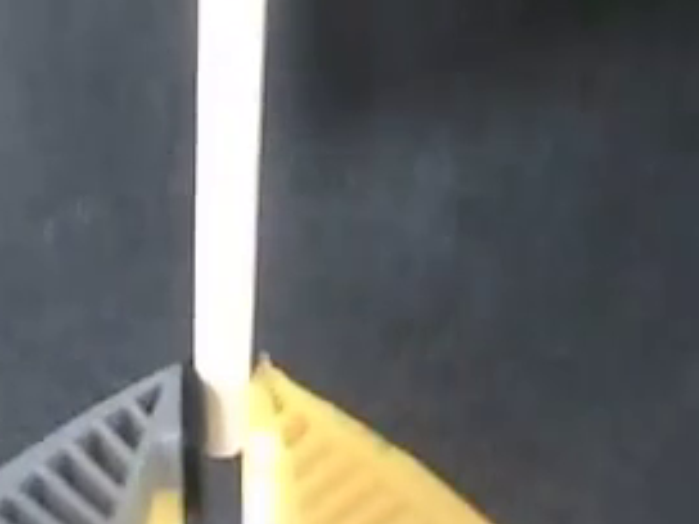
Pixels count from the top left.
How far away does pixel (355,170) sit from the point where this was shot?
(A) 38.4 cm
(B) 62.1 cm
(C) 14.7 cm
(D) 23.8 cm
C
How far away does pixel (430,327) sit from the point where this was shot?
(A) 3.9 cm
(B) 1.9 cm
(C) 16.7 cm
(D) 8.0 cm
C
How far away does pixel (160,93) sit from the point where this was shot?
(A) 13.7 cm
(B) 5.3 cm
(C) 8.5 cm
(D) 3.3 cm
A
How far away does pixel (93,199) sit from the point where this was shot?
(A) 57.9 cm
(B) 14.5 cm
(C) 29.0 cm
B
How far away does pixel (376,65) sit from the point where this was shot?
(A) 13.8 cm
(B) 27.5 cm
A
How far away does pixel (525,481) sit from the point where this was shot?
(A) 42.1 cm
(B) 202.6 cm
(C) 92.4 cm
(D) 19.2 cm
D
